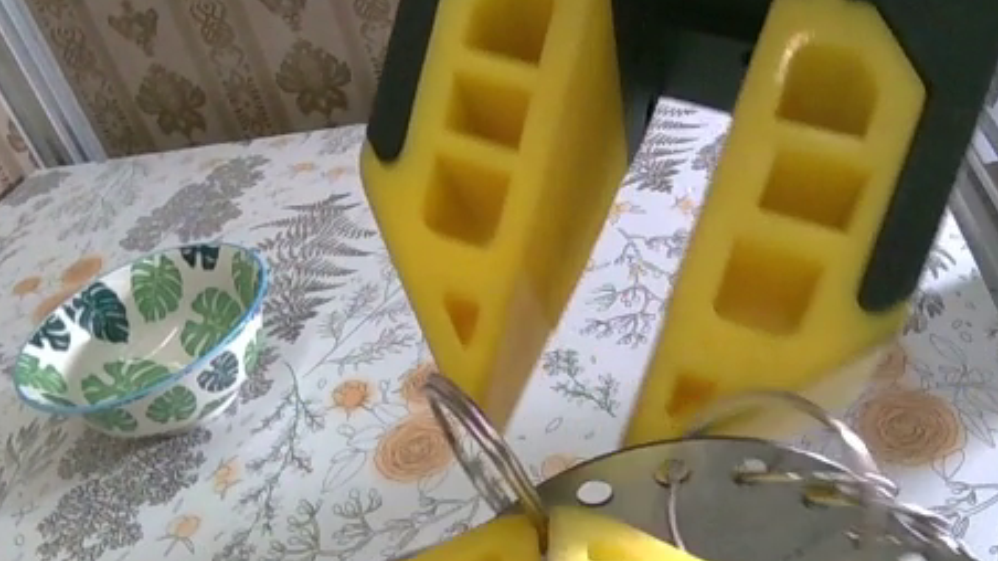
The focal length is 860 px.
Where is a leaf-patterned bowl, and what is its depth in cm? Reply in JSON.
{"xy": [149, 352], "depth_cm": 45.7}
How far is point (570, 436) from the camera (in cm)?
36.6
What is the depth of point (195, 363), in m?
0.375
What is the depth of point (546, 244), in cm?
11.5
